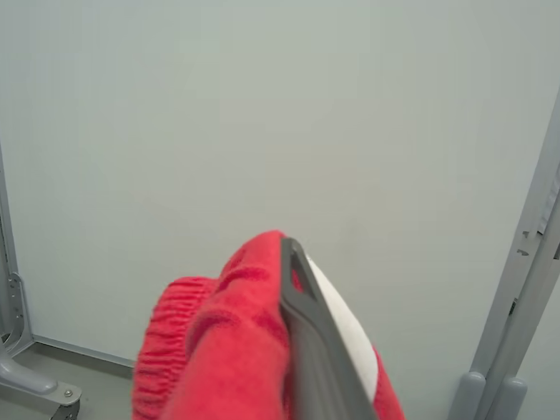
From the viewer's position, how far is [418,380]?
61.4 centimetres

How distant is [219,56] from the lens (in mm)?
533

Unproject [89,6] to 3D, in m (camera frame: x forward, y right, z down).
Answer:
(0.543, -0.305, -0.327)

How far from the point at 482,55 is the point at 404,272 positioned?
33.0 cm

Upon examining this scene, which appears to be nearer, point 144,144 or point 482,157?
point 482,157

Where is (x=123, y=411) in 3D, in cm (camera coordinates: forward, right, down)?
(68.8, -32.1, 41.4)

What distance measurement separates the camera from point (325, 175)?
55.4 centimetres

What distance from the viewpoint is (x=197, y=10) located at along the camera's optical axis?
20.52 inches

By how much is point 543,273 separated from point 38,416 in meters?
0.935

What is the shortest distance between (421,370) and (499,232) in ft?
0.886

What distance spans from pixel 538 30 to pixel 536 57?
1.29 inches

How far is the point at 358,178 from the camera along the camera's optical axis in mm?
546

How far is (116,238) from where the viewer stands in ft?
2.135

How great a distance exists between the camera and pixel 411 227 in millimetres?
551

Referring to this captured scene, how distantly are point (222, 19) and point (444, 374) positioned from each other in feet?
2.230

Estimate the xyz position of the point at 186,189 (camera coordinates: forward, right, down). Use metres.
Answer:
(0.600, -0.162, -0.036)

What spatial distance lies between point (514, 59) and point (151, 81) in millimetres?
524

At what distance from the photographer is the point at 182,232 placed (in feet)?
2.047

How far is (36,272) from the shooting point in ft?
2.325

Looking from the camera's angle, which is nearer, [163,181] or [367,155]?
[367,155]
